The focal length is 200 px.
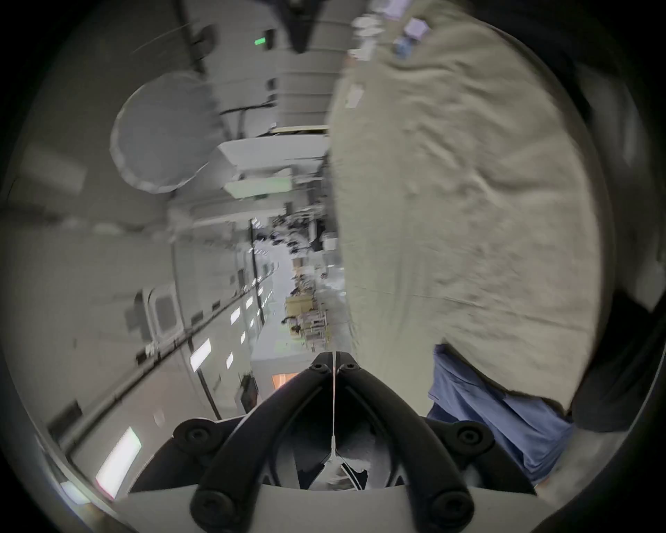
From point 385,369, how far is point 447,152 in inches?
28.70

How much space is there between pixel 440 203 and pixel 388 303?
1.122 feet

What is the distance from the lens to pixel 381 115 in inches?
14.10

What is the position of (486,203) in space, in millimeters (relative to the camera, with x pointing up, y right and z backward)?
(87, 208, -207)

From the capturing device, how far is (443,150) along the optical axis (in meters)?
0.248

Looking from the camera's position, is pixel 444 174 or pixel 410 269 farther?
pixel 410 269

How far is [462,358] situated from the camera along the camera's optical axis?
29.6 cm

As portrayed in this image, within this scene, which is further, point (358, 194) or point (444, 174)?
point (358, 194)

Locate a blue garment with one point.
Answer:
(504, 414)

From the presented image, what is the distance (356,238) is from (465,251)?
18.07 inches

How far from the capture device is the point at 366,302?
73.8cm

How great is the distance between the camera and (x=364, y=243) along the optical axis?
64.1 cm

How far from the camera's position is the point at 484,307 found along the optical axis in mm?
243

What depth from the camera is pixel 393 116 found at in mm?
325

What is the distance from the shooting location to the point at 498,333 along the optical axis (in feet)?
0.711

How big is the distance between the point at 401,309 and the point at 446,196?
0.318m

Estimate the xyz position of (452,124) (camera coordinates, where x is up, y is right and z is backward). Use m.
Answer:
(0.214, 0.178, -0.210)

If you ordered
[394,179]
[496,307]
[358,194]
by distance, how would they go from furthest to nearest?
[358,194] > [394,179] > [496,307]
